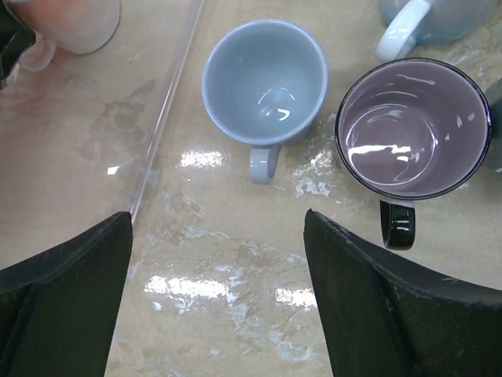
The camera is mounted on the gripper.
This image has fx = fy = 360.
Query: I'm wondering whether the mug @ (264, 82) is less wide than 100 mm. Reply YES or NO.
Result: YES
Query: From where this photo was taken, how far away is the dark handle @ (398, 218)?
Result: 226 mm
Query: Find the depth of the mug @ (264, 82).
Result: 291 mm
